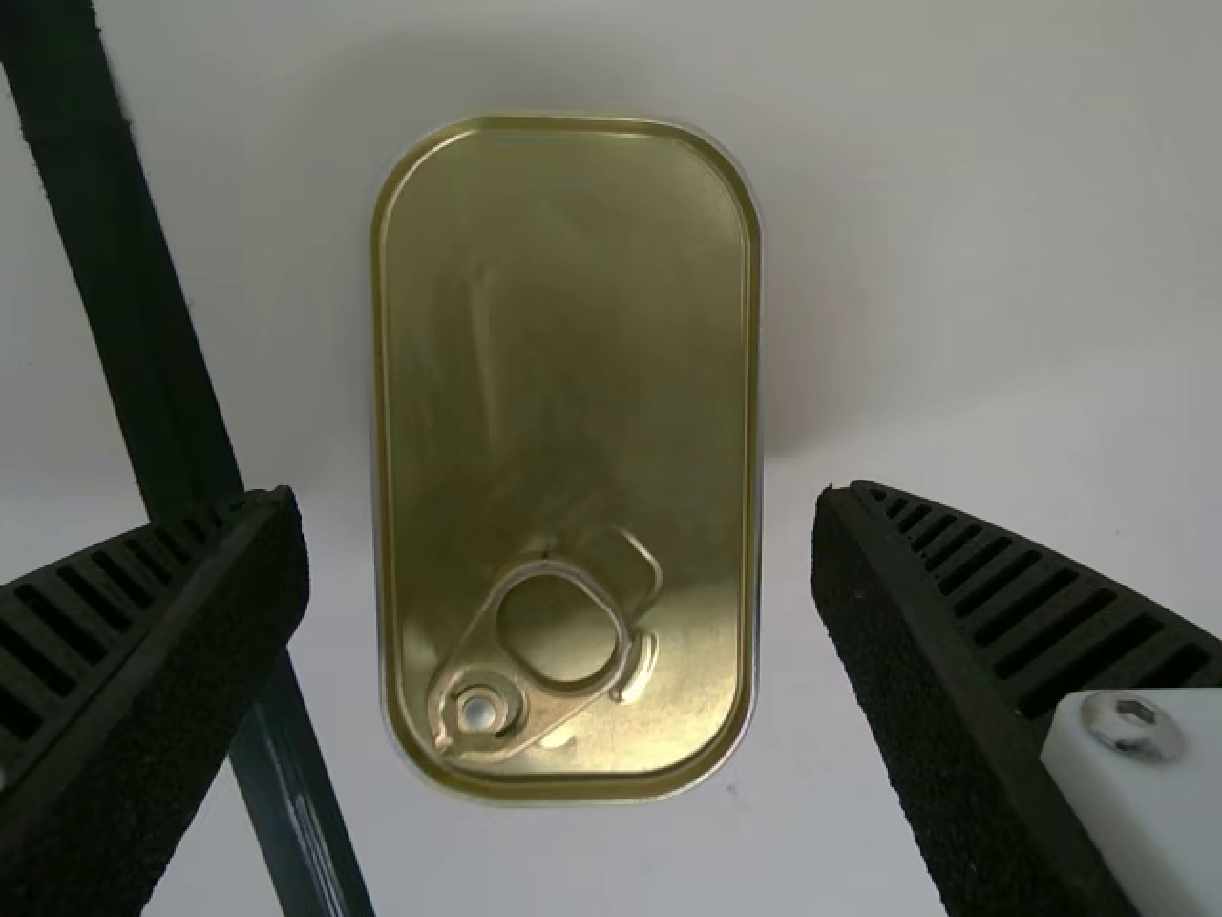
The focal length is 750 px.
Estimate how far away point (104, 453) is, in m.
0.150
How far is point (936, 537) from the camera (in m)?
0.097
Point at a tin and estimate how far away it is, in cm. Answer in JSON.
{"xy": [568, 344], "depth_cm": 10.8}
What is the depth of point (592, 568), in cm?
11.3
